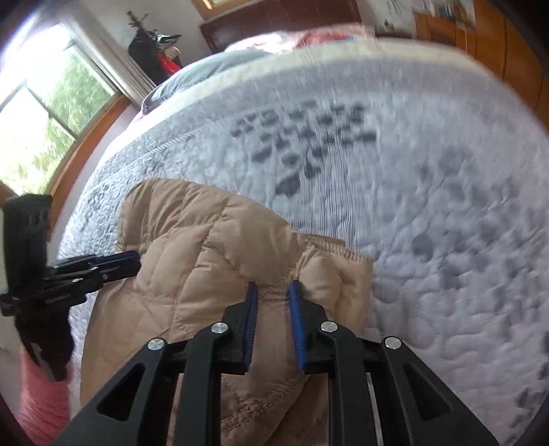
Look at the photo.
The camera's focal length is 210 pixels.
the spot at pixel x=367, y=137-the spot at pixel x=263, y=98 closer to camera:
The spot at pixel x=367, y=137.
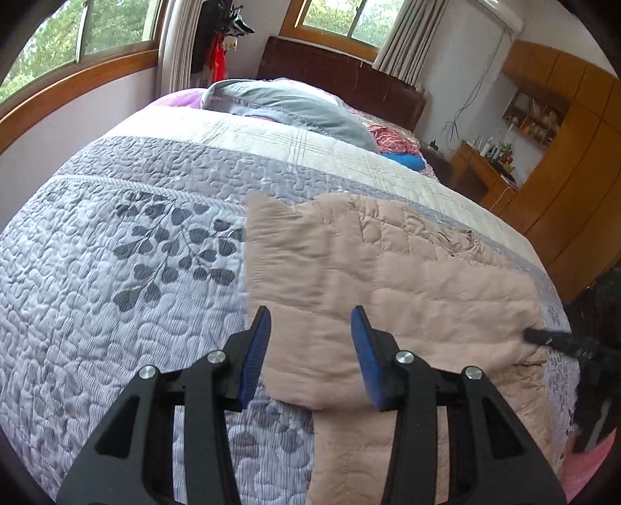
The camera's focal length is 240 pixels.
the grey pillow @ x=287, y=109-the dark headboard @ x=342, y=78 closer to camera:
The grey pillow.
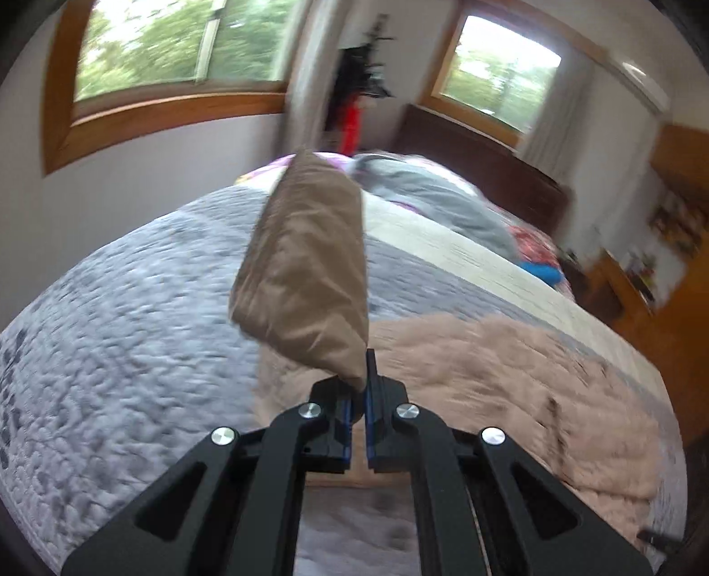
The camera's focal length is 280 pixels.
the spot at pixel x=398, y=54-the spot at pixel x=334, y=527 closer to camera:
The spot at pixel x=334, y=527.
